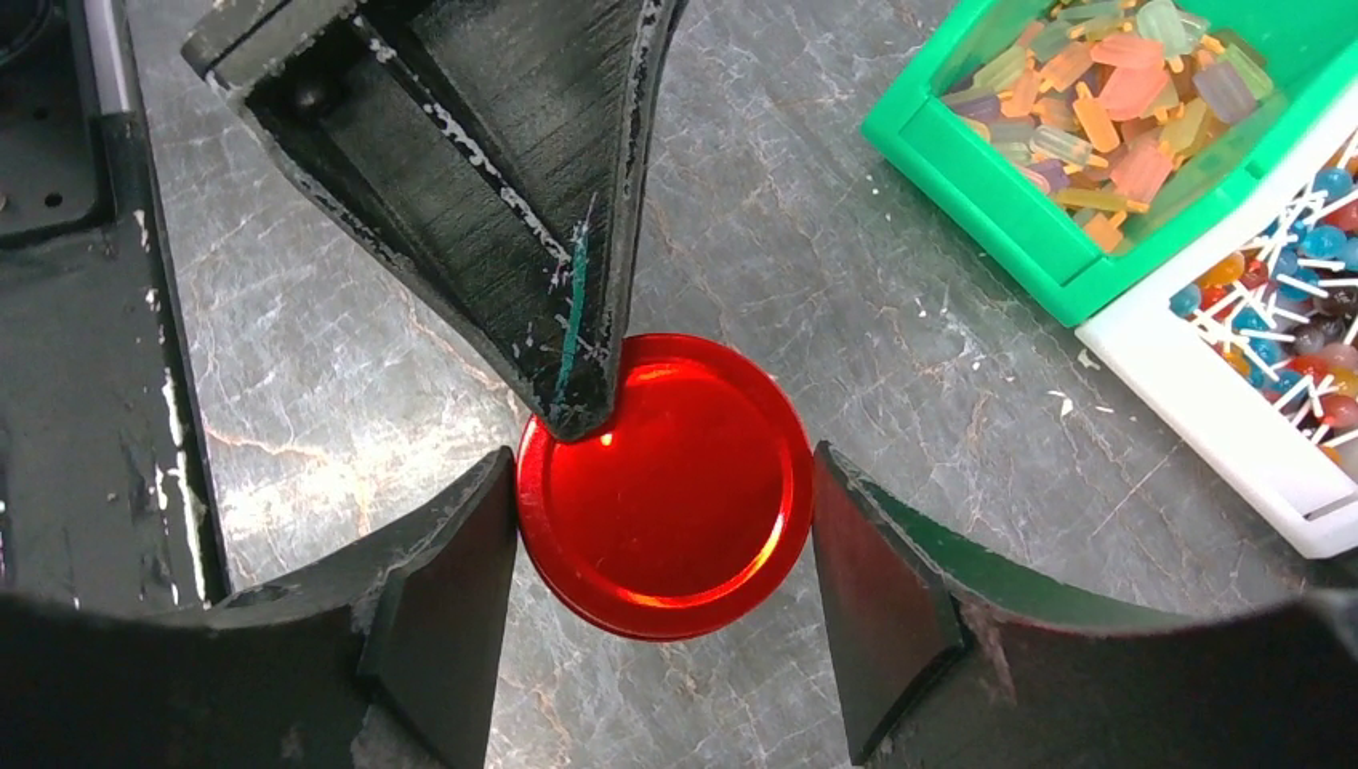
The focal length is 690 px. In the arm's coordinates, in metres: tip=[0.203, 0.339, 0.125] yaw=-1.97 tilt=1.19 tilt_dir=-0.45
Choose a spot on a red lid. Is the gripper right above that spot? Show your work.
Red lid: at (662, 503)
Spot straight below the gripper: (668, 464)
Error right in the picture ≈ -0.001 m
Error up in the picture ≈ -0.009 m
Picture right, in the arm's axes = (cos(yaw), sin(yaw)) = (cos(-1.97), sin(-1.97)) = (-0.389, -0.921)
Picture up, in the arm's axes = (-sin(yaw), cos(yaw)) = (0.921, -0.389)
Move = error right · picture right + error up · picture up = -0.001 · (-0.389, -0.921) + (-0.009) · (0.921, -0.389) = (-0.008, 0.004) m
Goal = tip + move = (0.203, 0.339) + (-0.008, 0.004) = (0.195, 0.343) m
Length of the move = √((-0.008)² + 0.004²) = 0.009 m
Lined up (within 0.02 m)? 0.009 < 0.02, so yes
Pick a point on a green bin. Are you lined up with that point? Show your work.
Green bin: at (1072, 276)
Spot straight below the gripper: (668, 464)
Error right in the picture ≈ 0.166 m
Error up in the picture ≈ 0.093 m
Picture right, in the arm's axes = (cos(yaw), sin(yaw)) = (cos(-1.97), sin(-1.97)) = (-0.389, -0.921)
Picture up, in the arm's axes = (-sin(yaw), cos(yaw)) = (0.921, -0.389)
Move = error right · picture right + error up · picture up = 0.166 · (-0.389, -0.921) + 0.093 · (0.921, -0.389) = (0.021, -0.189) m
Goal = tip + move = (0.203, 0.339) + (0.021, -0.189) = (0.224, 0.150) m
Length of the move = √(0.021² + (-0.189)²) = 0.190 m
Lined up (within 0.02 m)? 0.190 ≥ 0.02, so no
